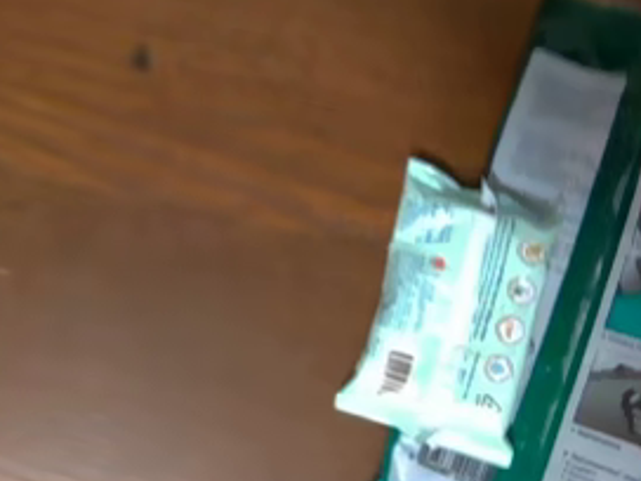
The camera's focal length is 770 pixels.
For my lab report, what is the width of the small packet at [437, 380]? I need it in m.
0.071 m
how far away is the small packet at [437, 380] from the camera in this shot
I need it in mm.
362 mm
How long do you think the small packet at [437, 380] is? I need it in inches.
4.9 in
